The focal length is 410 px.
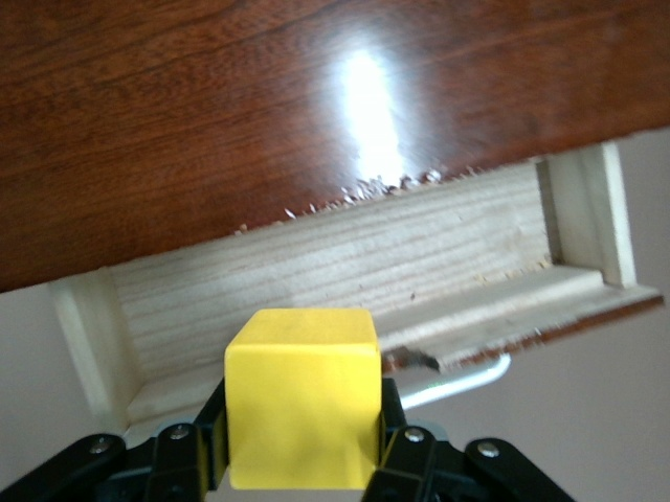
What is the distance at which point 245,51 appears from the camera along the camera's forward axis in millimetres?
173

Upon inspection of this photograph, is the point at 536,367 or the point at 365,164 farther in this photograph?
the point at 536,367

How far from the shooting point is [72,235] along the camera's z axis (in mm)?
169

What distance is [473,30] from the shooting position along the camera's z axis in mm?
188

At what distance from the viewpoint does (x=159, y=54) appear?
168mm

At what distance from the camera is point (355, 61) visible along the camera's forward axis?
180mm

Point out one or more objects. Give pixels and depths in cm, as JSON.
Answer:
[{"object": "small bright yellow cube", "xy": [302, 402], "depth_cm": 13.8}]

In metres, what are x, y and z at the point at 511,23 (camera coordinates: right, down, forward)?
(0.082, -0.109, 0.191)

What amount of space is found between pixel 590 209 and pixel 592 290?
0.053m

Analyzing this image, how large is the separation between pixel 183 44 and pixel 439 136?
0.119 metres

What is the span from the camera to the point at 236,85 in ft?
0.569

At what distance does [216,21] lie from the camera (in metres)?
0.170

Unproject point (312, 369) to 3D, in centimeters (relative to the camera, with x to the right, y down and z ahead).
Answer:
(-0.8, 4.0, 13.7)

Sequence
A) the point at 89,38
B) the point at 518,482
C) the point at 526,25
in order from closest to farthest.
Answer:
the point at 518,482
the point at 89,38
the point at 526,25

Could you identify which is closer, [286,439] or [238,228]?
[286,439]

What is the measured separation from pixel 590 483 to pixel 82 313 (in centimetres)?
53.9

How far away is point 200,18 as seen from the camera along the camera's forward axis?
16.9cm

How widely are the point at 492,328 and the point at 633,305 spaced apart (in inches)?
3.29
